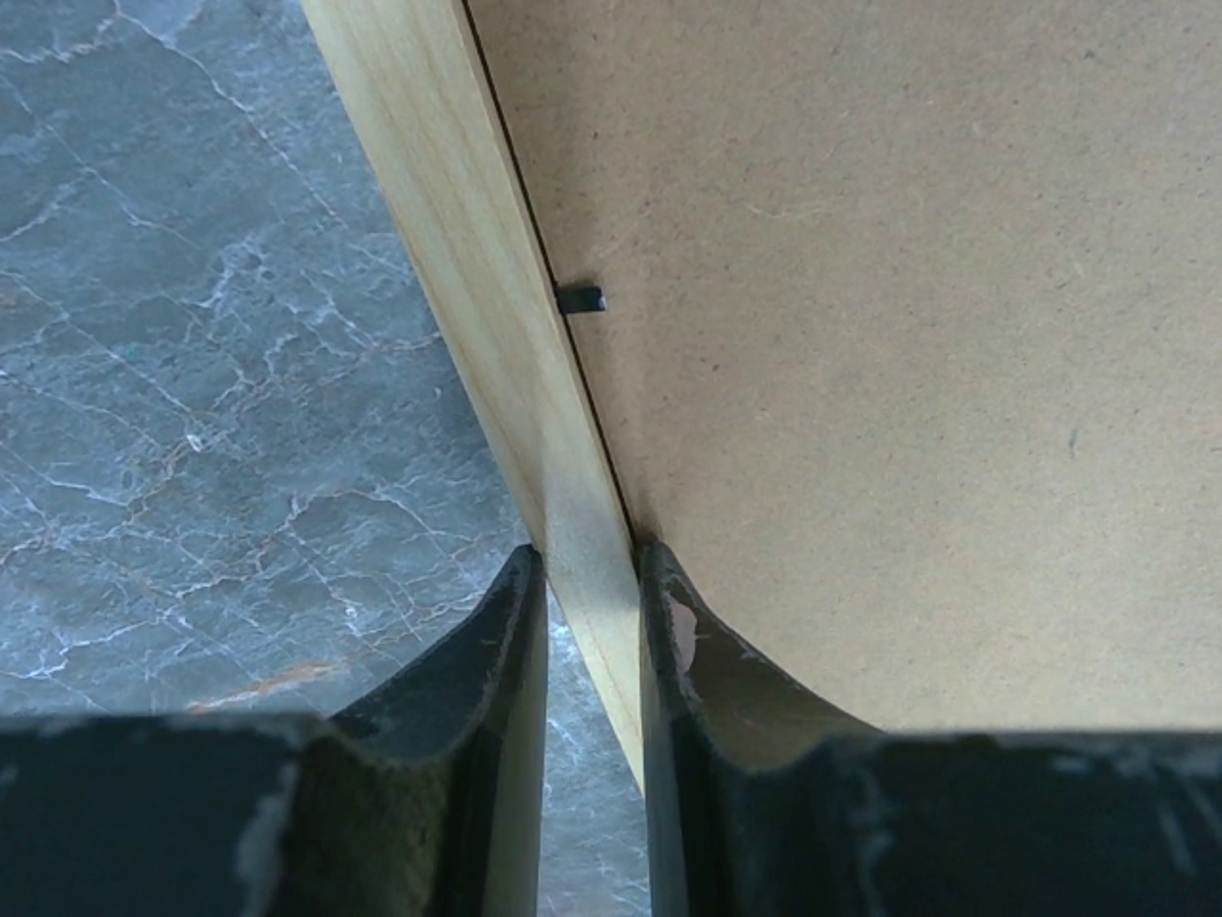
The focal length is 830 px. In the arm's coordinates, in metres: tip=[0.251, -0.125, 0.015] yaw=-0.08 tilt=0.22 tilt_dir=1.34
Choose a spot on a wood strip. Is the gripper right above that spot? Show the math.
Wood strip: at (398, 42)
Where the gripper would land: (593, 537)
Gap right in the picture ≈ -0.021 m
Gap up in the picture ≈ 0.087 m
Picture right, in the arm's axes = (cos(yaw), sin(yaw)) = (cos(-0.08), sin(-0.08)) = (0.997, -0.080)
Picture up, in the arm's axes = (-sin(yaw), cos(yaw)) = (0.080, 0.997)
Move = gap right × picture right + gap up × picture up = -0.021 × (0.997, -0.080) + 0.087 × (0.080, 0.997) = (-0.014, 0.088) m
Goal = tip + move = (0.251, -0.125) + (-0.014, 0.088) = (0.237, -0.037) m
Length of the move = √((-0.014)² + 0.088²) = 0.089 m
Lined up (within 0.02 m)? 0.089 ≥ 0.02, so no
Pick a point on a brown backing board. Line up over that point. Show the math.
Brown backing board: at (982, 237)
Where the gripper would land: (593, 537)
Gap right in the picture ≈ 0.056 m
Gap up in the picture ≈ 0.060 m
Picture right, in the arm's axes = (cos(yaw), sin(yaw)) = (cos(-0.08), sin(-0.08)) = (0.997, -0.080)
Picture up, in the arm's axes = (-sin(yaw), cos(yaw)) = (0.080, 0.997)
Move = gap right × picture right + gap up × picture up = 0.056 × (0.997, -0.080) + 0.060 × (0.080, 0.997) = (0.061, 0.055) m
Goal = tip + move = (0.251, -0.125) + (0.061, 0.055) = (0.312, -0.070) m
Length of the move = √(0.061² + 0.055²) = 0.082 m
Lined up before moving (within 0.02 m)? 0.082 ≥ 0.02, so no
